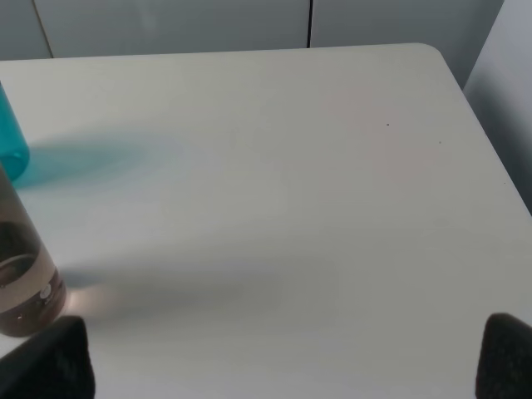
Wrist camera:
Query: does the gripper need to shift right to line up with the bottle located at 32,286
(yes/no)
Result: no
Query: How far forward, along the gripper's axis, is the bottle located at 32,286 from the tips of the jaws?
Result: 212 millimeters
